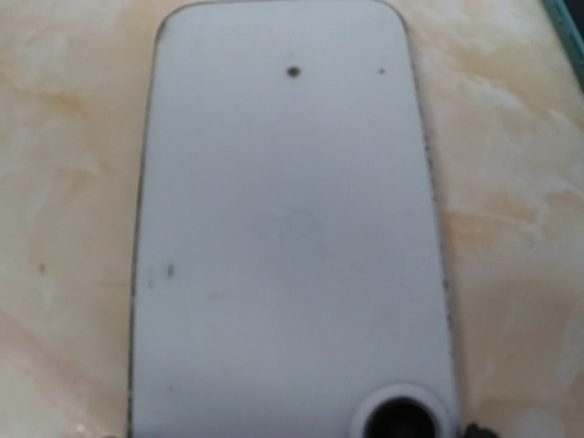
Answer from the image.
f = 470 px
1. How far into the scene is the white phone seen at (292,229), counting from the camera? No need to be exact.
The depth is 11 centimetres.
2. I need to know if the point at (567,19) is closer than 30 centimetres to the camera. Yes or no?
Yes.
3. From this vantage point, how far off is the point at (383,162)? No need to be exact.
It's roughly 12 centimetres from the lens.
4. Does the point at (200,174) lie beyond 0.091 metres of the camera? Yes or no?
Yes.
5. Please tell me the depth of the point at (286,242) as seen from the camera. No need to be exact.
Depth: 11 centimetres.
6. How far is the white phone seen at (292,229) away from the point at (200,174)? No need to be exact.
About 3 centimetres, straight-line.
